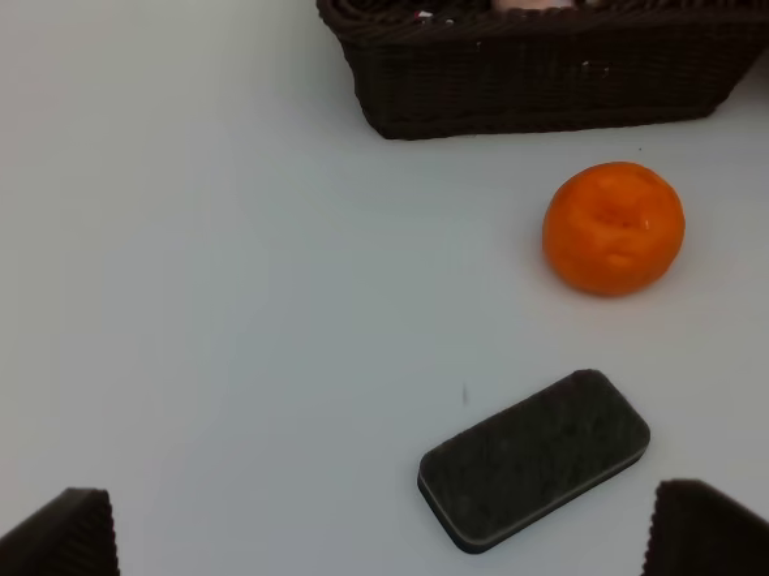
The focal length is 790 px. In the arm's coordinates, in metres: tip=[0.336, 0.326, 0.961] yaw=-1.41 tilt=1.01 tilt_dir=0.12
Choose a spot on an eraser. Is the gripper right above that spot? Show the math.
Eraser: at (533, 459)
Where the gripper would land: below the image
Gap right in the image ≈ 0.094 m
Gap up in the image ≈ 0.112 m
Image right, in the arm's axes = (cos(yaw), sin(yaw)) = (cos(-1.41), sin(-1.41)) = (0.160, -0.987)
Image up, in the arm's axes = (-sin(yaw), cos(yaw)) = (0.987, 0.160)
Move = gap right * image right + gap up * image up = 0.094 * (0.160, -0.987) + 0.112 * (0.987, 0.160) = (0.126, -0.075) m
New position = tip + move = (0.336, 0.326) + (0.126, -0.075) = (0.462, 0.251) m
Length of the move = sqrt(0.126^2 + (-0.075)^2) = 0.147 m
Lined up (within 0.02 m)? 0.147 >= 0.02, so no
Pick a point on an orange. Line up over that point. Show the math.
Orange: at (613, 228)
Where the gripper would land: below the image
Gap right in the image ≈ 0.146 m
Gap up in the image ≈ 0.231 m
Image right, in the arm's axes = (cos(yaw), sin(yaw)) = (cos(-1.41), sin(-1.41)) = (0.160, -0.987)
Image up, in the arm's axes = (-sin(yaw), cos(yaw)) = (0.987, 0.160)
Move = gap right * image right + gap up * image up = 0.146 * (0.160, -0.987) + 0.231 * (0.987, 0.160) = (0.251, -0.107) m
New position = tip + move = (0.336, 0.326) + (0.251, -0.107) = (0.587, 0.219) m
Length of the move = sqrt(0.251^2 + (-0.107)^2) = 0.273 m
Lined up before moving (within 0.02 m)? 0.273 >= 0.02, so no
